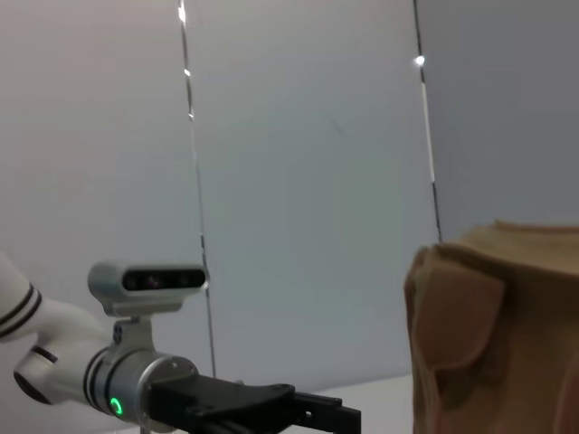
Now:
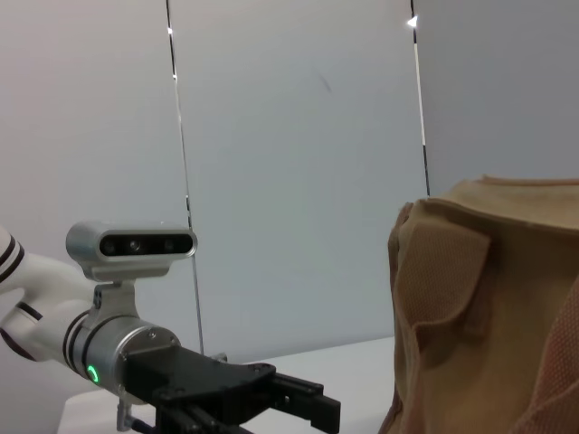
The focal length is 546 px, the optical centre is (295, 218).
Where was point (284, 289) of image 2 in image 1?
[296, 324]
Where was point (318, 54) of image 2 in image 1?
[329, 95]
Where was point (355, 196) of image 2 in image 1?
[366, 232]
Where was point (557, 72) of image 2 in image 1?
[563, 116]
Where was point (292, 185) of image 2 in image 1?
[304, 221]
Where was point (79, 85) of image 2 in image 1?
[99, 126]
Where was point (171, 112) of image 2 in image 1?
[187, 151]
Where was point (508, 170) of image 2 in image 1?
[517, 208]
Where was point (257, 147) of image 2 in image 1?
[270, 184]
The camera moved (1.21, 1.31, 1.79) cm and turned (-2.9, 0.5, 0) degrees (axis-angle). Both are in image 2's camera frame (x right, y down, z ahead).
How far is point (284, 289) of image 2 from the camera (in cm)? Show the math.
In image 1: (296, 324)
Lens distortion: small
Without the rotation = (296, 324) rotated by (2.9, -0.5, 0) degrees = (291, 296)
Parallax in x = 291 - 284 = 7 px, too small to triangulate
Estimated depth ≈ 90.5 cm
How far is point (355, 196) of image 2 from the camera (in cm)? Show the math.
In image 1: (366, 232)
Lens distortion: small
Without the rotation = (366, 232) rotated by (2.9, -0.5, 0) degrees = (361, 204)
Parallax in y = 204 - 196 = 8 px, too small to triangulate
Estimated depth ≈ 92.4 cm
